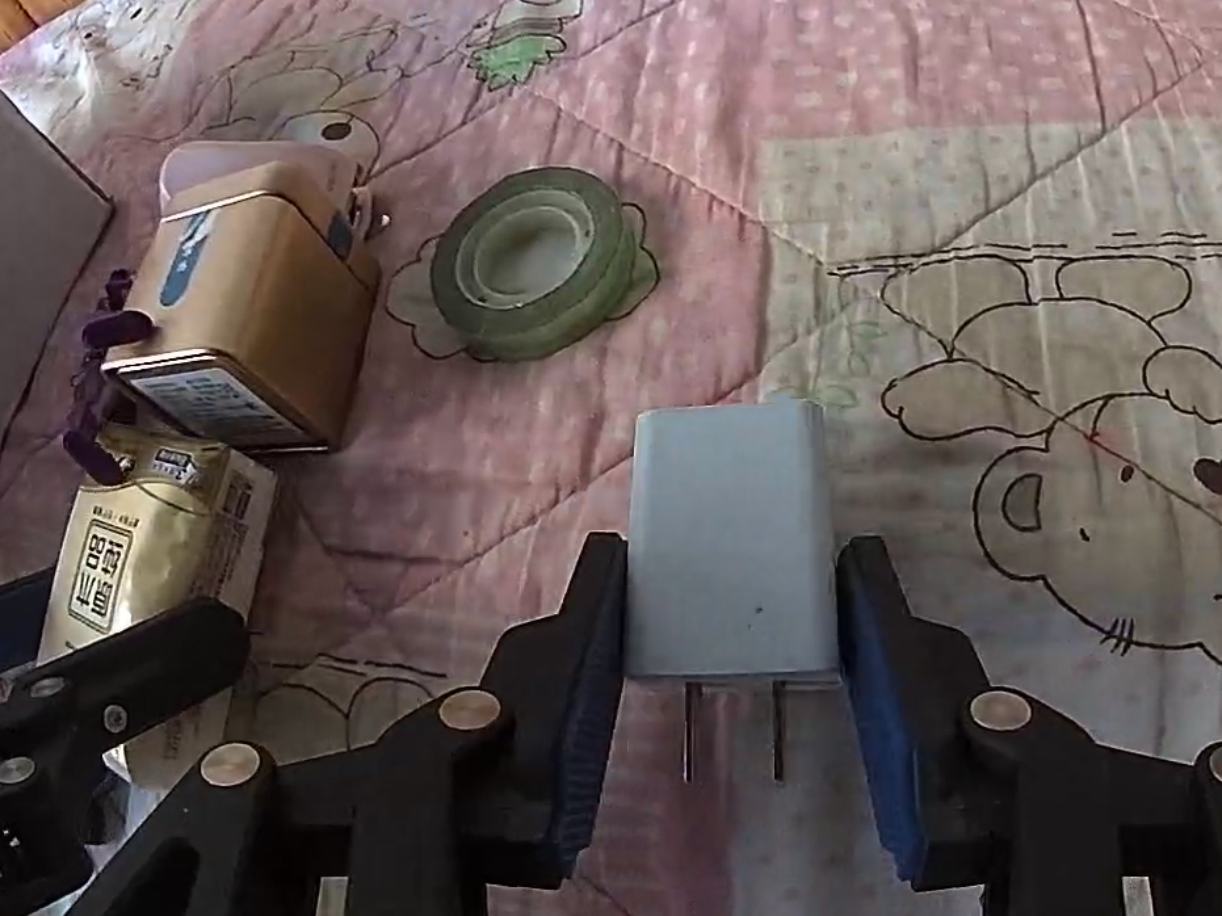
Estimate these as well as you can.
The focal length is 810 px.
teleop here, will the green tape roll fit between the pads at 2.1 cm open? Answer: no
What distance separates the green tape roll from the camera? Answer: 18.0 cm
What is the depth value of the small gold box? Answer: 14.4 cm
